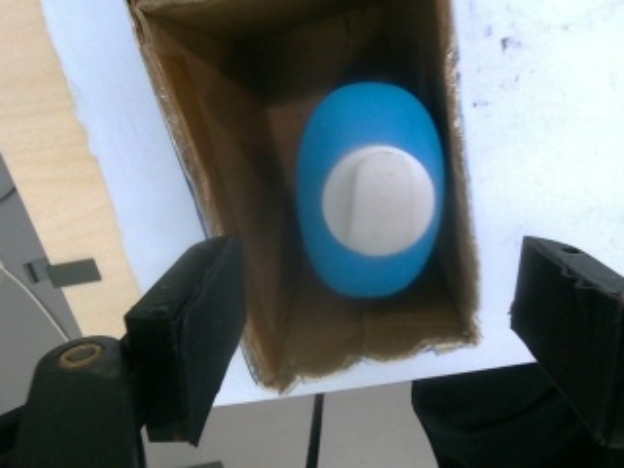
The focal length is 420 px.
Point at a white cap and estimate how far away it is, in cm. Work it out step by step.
Pixel: (379, 190)
Endpoints: (322, 199), (433, 199)
Apparent size = 433 - 322 = 111 px
True size ~ 3.3 cm
Distance = focal length * true size / apparent size = 420 * 3.3 / 111 = 12.5 cm
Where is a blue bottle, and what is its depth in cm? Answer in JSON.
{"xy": [369, 158], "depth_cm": 12.1}
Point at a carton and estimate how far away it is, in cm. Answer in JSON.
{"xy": [348, 38], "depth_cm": 28.6}
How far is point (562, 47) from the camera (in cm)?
28.4
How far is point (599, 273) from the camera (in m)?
0.077
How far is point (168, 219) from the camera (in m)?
0.337
